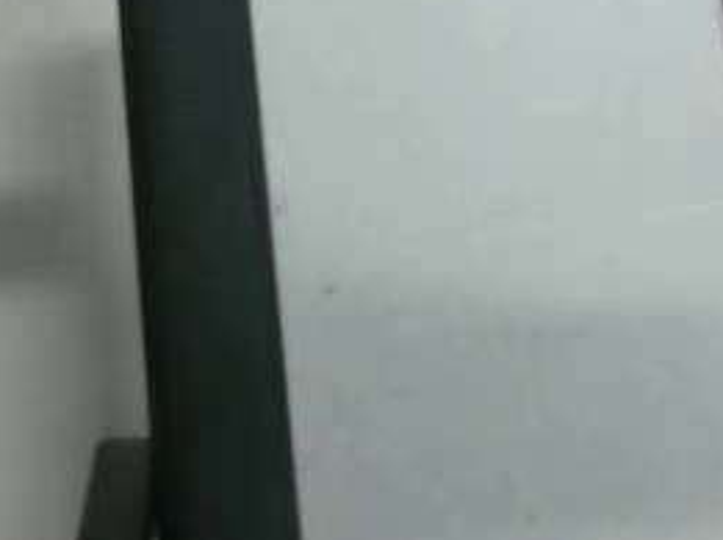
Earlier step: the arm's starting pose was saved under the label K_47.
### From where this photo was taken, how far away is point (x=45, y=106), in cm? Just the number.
25.9

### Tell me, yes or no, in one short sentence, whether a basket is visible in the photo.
No, there is no basket in view.

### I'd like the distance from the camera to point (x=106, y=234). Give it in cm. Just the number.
25.6

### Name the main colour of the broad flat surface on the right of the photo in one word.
White

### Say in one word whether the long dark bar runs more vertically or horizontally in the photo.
Vertically

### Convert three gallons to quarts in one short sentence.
Three gallons is 12 quarts.

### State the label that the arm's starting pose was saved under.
It was K_47.

